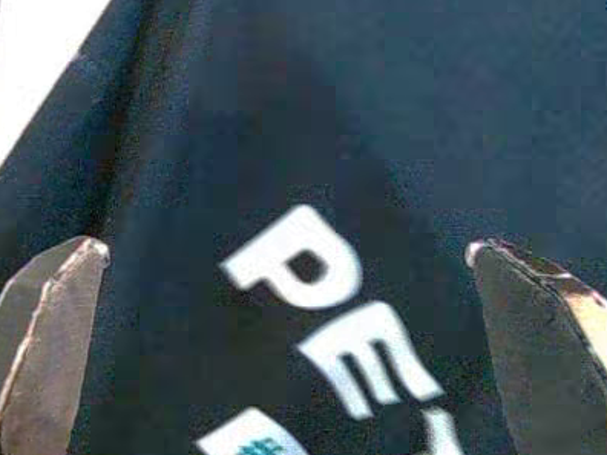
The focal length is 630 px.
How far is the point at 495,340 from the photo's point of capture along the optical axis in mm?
107

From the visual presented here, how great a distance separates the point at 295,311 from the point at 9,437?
0.518 feet

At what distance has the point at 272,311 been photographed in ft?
0.735

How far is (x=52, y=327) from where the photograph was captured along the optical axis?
0.271ft

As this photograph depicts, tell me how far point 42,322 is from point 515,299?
6.9cm

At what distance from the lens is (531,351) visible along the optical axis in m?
0.094

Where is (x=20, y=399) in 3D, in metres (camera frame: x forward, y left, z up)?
(0.071, 0.033, -0.020)

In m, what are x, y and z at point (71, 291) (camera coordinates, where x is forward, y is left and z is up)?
(0.090, 0.034, -0.009)

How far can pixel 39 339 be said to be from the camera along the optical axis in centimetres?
7.7

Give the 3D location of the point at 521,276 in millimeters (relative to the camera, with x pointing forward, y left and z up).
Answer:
(97, -33, -7)

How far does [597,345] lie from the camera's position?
0.265 feet

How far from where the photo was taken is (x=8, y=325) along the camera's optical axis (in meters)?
0.076

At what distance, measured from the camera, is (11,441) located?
69 mm

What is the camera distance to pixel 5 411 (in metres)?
0.067
